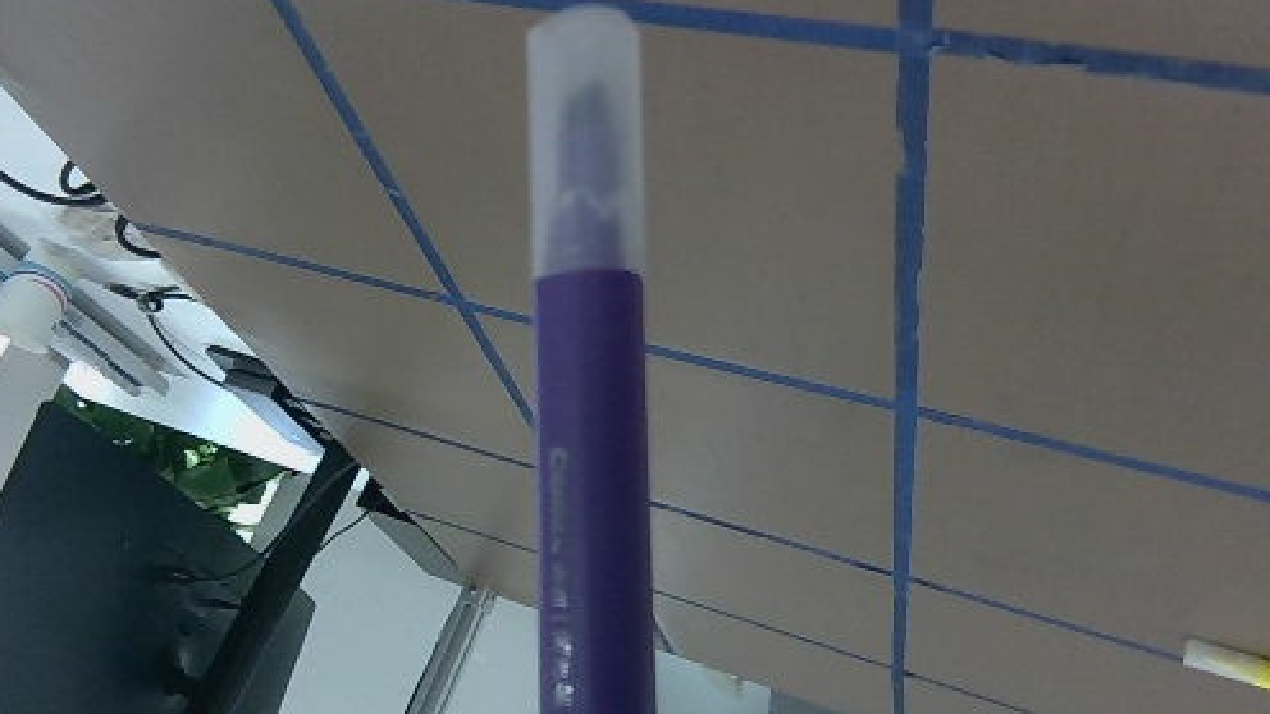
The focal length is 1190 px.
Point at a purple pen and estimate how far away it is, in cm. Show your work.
Position in the image: (585, 49)
Edges: (540, 514), (648, 511)
Apparent span = √((648 − 540)² + (514 − 511)²) = 108 px
True span ≈ 1.4 cm
Distance = focal length × true span ÷ apparent span = 1190 × 1.4 ÷ 108 = 15.4 cm
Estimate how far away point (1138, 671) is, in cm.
73.3
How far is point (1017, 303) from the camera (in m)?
0.440
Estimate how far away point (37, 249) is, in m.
1.121
